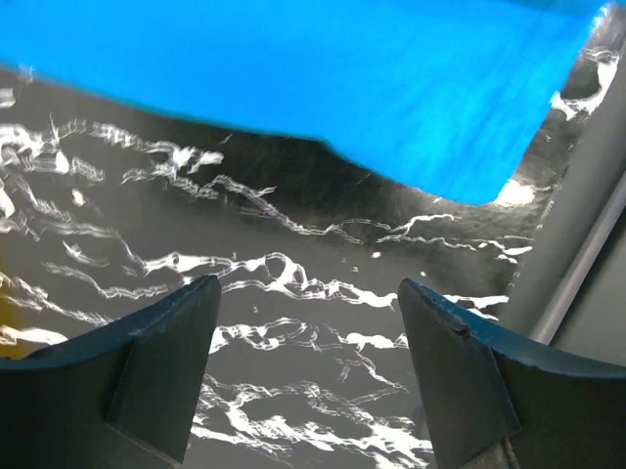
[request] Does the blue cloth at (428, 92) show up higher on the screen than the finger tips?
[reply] Yes.
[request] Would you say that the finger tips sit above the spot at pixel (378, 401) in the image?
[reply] Yes.
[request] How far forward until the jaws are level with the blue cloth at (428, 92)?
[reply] Around 3in forward.
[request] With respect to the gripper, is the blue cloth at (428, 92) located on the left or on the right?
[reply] From what I can see, right.
